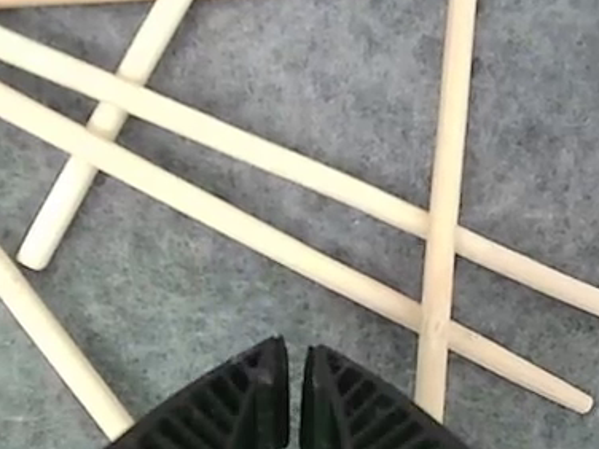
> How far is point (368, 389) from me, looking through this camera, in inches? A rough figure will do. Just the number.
5
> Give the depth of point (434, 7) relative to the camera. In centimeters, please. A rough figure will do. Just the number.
16
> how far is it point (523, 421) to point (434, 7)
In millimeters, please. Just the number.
93
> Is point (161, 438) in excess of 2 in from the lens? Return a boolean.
True
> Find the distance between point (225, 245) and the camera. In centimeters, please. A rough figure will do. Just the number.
15
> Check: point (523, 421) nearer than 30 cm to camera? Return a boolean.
True
